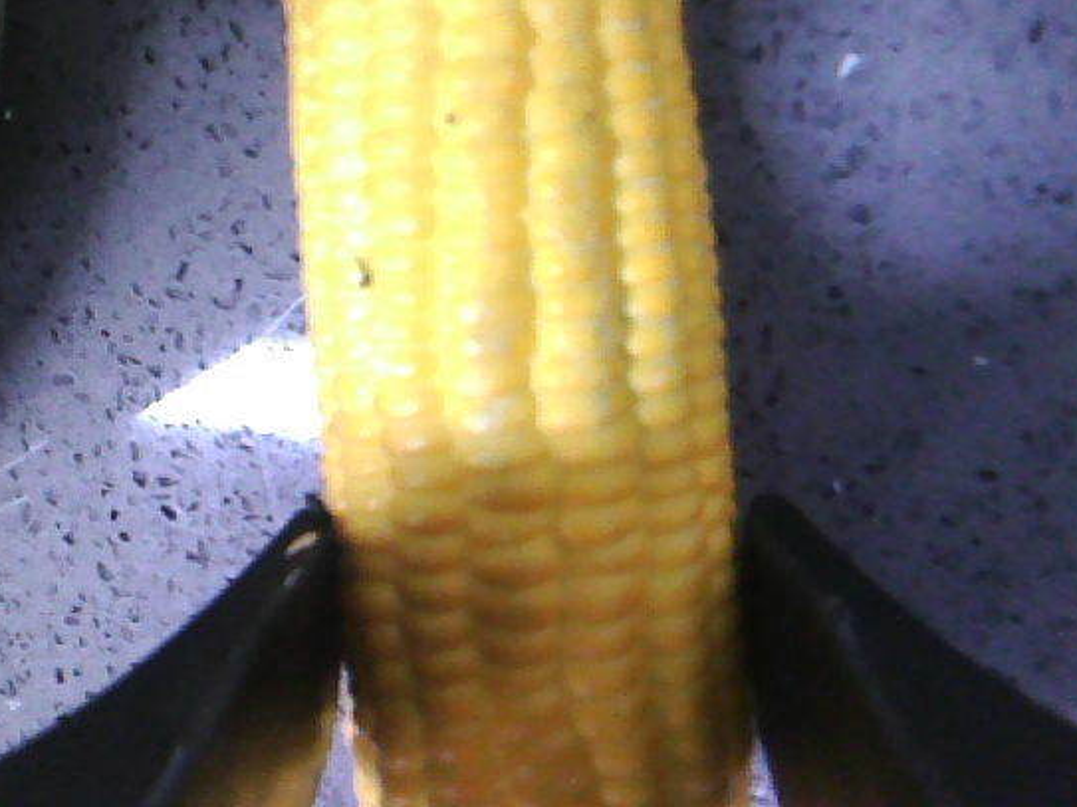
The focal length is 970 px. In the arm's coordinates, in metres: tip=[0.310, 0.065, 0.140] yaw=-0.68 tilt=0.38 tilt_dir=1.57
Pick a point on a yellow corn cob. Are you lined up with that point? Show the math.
Yellow corn cob: at (512, 266)
Spot straight below the gripper: (545, 574)
Gap right in the image: about 0.003 m
Gap up in the image: about 0.038 m
Image right, in the arm's axes = (cos(yaw), sin(yaw)) = (cos(-0.68), sin(-0.68)) = (0.778, -0.629)
Image up, in the arm's axes = (-sin(yaw), cos(yaw)) = (0.629, 0.778)
Move = gap right * image right + gap up * image up = 0.003 * (0.778, -0.629) + 0.038 * (0.629, 0.778) = (0.026, 0.028) m
Target = tip + move = (0.310, 0.065) + (0.026, 0.028) = (0.336, 0.093) m
Distance to move = sqrt(0.026^2 + 0.028^2) = 0.038 m
Lined up (within 0.02 m)? 0.038 >= 0.02, so no
